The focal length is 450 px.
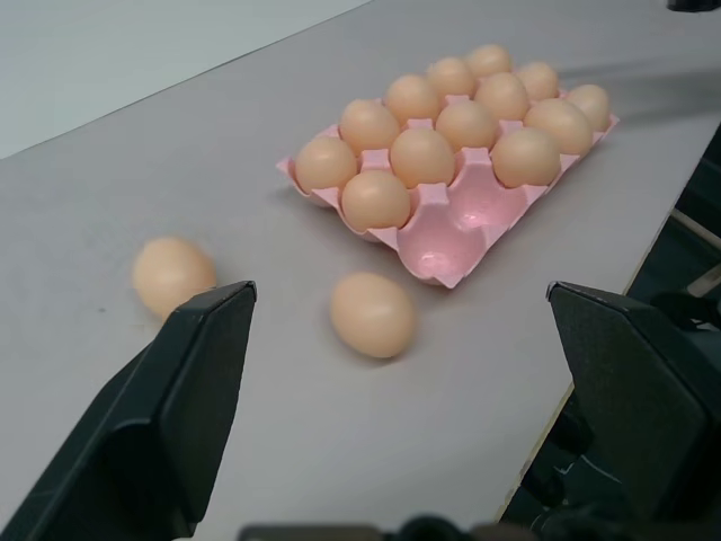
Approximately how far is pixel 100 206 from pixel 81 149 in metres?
0.067

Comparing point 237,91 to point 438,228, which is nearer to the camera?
point 438,228

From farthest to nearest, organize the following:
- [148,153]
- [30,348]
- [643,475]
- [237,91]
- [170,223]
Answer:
[237,91], [148,153], [170,223], [30,348], [643,475]

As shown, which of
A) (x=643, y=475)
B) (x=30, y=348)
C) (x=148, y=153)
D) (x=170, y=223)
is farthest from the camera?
(x=148, y=153)

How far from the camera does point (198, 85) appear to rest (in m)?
0.373

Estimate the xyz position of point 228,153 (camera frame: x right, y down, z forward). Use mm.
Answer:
(-96, -87, 319)

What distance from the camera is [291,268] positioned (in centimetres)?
25.8

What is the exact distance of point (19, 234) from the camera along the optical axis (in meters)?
0.262

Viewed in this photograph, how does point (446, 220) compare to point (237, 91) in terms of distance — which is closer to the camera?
point (446, 220)

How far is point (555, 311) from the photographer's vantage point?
103 mm

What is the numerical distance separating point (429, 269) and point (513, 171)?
8.1 cm

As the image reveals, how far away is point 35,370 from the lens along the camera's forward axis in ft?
0.694

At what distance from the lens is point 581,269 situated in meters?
0.270

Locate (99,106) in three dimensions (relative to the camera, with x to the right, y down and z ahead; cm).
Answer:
(-20.7, -13.3, 34.5)

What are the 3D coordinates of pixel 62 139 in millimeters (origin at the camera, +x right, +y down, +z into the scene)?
(-219, -100, 320)

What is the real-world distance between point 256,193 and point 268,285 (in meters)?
0.078

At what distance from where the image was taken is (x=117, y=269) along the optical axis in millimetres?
250

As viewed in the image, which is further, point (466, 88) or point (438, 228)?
point (466, 88)

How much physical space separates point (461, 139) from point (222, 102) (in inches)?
7.90

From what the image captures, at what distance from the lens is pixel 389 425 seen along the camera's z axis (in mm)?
204

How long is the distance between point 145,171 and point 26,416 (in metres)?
0.171

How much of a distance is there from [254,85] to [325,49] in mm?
93

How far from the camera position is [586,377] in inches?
3.47
